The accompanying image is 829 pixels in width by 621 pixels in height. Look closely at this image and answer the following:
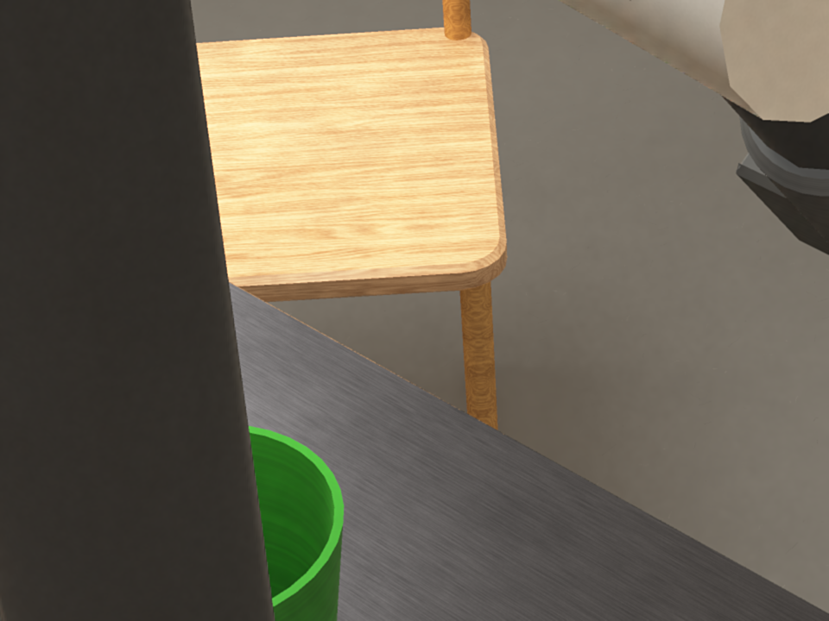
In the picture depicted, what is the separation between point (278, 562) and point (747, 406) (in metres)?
1.559

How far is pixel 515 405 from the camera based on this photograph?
2169 millimetres

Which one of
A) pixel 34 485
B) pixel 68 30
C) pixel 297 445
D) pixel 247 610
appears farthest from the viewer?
pixel 297 445

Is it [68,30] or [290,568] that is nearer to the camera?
[68,30]

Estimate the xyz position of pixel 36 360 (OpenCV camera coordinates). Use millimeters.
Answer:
(-60, 8, 297)

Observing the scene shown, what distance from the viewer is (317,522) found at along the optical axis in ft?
2.022

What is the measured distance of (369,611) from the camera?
0.693 meters

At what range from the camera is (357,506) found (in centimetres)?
73.7

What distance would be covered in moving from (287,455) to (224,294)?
0.301 metres

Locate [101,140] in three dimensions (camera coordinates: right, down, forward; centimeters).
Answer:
(-4.6, -2.5, 27.7)

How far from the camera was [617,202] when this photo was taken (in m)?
2.473

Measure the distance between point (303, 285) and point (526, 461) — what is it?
0.895 meters

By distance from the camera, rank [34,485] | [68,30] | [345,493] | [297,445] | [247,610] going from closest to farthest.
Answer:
[68,30] < [34,485] < [247,610] < [297,445] < [345,493]

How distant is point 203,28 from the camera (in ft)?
9.521

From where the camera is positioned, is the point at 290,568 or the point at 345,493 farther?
the point at 345,493

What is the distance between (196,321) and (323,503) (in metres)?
0.305

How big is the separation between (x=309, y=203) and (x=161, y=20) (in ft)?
4.719

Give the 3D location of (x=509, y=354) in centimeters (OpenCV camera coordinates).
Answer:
(11.3, 5.2, 224.3)

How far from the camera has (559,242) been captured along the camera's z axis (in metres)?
2.411

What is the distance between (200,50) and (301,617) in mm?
1428

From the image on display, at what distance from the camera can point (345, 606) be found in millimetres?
696

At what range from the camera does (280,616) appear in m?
0.564
